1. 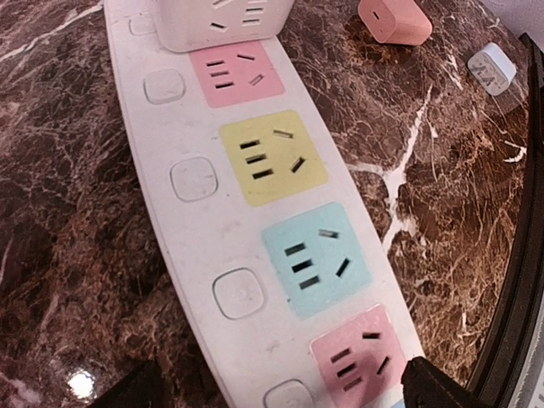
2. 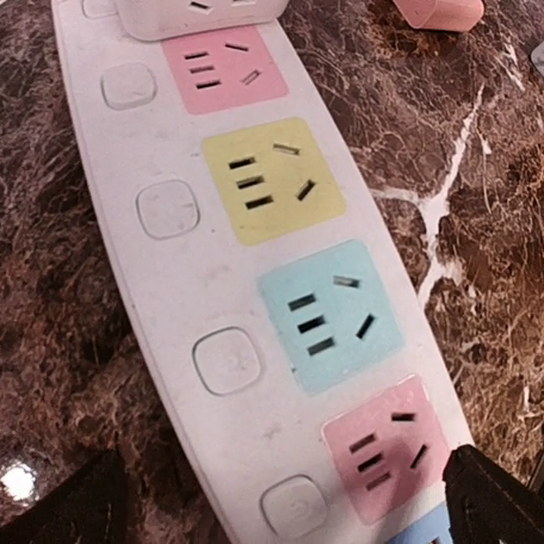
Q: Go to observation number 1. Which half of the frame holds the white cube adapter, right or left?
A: Left
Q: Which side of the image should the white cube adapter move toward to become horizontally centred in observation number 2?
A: Right
